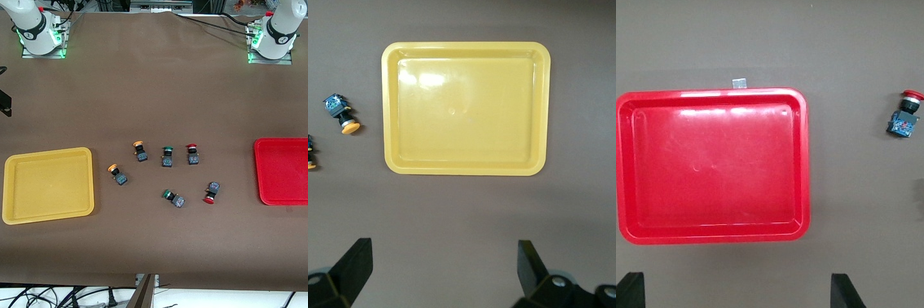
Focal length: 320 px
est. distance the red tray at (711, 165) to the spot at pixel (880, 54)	14.2 in.
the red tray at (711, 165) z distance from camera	22.2 in.
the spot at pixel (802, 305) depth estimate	23.2 in.
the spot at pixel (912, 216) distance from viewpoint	23.2 in.
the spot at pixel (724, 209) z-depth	22.4 in.
